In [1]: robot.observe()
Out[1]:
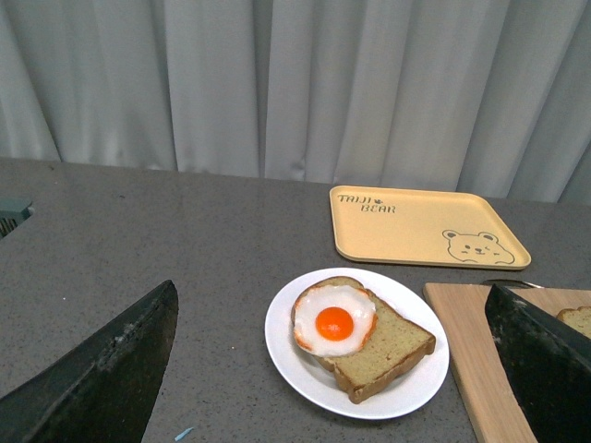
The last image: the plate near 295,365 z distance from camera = 0.374 m
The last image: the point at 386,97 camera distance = 0.654 m
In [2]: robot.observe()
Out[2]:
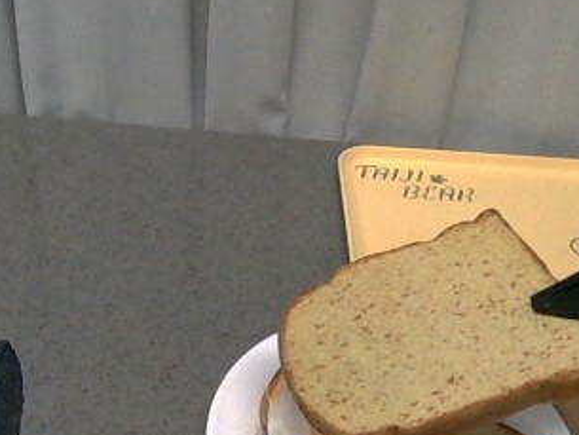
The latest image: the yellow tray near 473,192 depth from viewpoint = 0.698 m
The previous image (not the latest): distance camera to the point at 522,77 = 0.644 m
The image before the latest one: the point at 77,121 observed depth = 0.747 m
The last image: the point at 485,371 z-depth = 0.348 m
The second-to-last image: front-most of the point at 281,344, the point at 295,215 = The point at 281,344
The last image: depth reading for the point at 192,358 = 0.488 m
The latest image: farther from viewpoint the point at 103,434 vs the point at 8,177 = The point at 8,177
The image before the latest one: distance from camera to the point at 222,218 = 0.639 m
